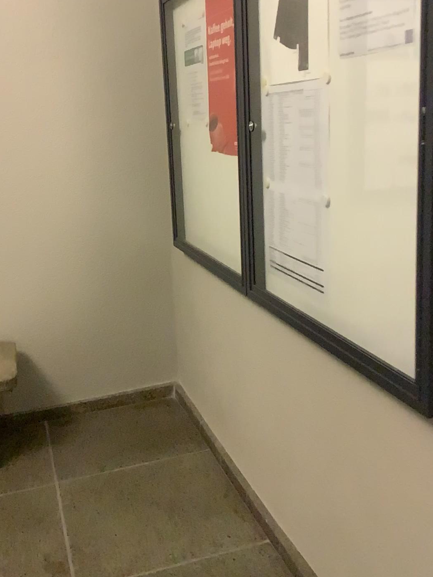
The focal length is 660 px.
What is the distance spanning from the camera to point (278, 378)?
7.17 ft

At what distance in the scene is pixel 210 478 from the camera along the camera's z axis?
109 inches

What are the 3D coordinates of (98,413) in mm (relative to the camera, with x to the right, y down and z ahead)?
(-598, 628, 3380)

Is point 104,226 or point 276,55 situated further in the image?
point 104,226

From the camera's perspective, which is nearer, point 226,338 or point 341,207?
point 341,207

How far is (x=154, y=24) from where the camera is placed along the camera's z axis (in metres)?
3.02

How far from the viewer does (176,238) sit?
124 inches

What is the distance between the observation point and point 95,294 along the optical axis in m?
3.31

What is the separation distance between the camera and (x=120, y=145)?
10.4ft

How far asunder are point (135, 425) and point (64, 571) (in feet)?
3.38

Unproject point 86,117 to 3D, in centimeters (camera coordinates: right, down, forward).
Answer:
(-62, -82, 309)

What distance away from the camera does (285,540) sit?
7.32 feet

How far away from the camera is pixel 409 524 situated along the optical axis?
60.6 inches

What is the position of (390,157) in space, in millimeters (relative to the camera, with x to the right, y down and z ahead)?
(369, -276, 1391)

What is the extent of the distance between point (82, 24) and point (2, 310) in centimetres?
141

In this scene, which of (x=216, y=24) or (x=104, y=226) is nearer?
(x=216, y=24)

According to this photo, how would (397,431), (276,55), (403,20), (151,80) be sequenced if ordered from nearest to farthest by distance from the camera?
(403,20), (397,431), (276,55), (151,80)

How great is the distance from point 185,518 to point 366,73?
5.79 ft

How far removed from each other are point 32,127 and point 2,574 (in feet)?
6.15

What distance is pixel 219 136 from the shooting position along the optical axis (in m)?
2.38

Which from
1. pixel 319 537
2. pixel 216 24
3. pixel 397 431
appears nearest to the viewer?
pixel 397 431

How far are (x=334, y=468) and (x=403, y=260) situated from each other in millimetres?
728

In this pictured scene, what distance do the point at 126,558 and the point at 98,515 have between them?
0.95 feet
